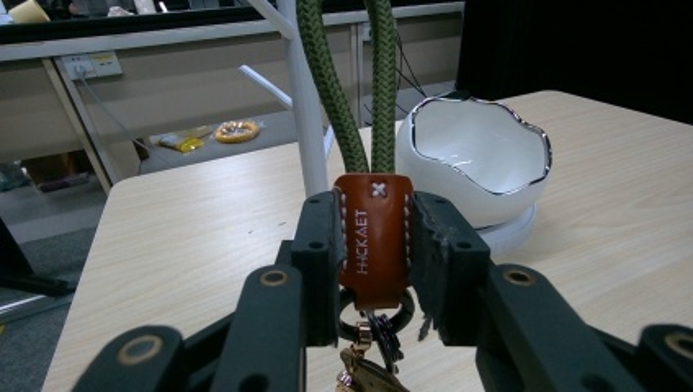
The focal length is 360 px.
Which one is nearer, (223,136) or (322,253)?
(322,253)

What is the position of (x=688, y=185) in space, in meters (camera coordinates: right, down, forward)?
(0.404, -0.013, 0.416)

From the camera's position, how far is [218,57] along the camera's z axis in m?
1.39

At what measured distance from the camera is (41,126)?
4.209 feet

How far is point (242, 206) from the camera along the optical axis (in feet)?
1.33

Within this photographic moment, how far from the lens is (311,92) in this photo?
0.803 feet

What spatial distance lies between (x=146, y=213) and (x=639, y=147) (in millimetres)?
666

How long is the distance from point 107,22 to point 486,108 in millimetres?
1337

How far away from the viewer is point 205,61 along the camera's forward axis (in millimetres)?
1378

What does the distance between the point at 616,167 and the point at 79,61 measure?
1.55 meters

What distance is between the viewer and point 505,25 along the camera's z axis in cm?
129.6

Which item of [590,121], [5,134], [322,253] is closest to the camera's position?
[322,253]

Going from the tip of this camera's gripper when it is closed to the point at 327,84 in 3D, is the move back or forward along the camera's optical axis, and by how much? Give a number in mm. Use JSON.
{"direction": "back", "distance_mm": 17}

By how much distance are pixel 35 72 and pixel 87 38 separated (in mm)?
226

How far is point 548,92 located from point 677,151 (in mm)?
298

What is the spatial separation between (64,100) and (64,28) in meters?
0.25

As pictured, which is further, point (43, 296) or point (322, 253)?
point (43, 296)

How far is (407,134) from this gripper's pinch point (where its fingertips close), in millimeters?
199

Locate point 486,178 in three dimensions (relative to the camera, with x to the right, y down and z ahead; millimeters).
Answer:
(144, -18, 365)

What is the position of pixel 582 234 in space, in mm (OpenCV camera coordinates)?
(230, 37, 344)

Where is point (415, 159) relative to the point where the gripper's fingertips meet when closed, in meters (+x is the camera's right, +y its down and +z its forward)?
(0.047, -0.038, 0.175)

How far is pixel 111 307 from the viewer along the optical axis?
0.935 ft

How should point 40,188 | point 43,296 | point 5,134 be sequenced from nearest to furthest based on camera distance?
1. point 43,296
2. point 5,134
3. point 40,188

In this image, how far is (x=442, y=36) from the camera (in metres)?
1.74

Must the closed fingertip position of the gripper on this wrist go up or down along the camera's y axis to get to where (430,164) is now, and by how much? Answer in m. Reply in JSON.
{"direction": "up", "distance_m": 0.033}

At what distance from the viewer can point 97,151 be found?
1390 millimetres

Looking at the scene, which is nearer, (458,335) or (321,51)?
(458,335)
